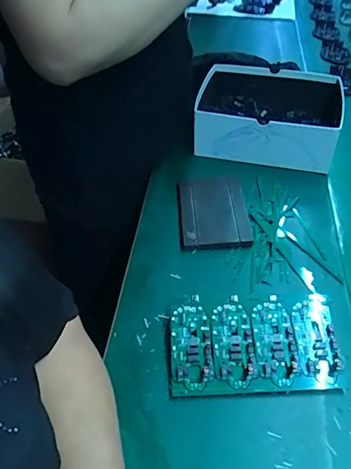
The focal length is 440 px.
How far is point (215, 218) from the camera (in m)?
0.630
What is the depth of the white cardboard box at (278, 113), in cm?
74.0
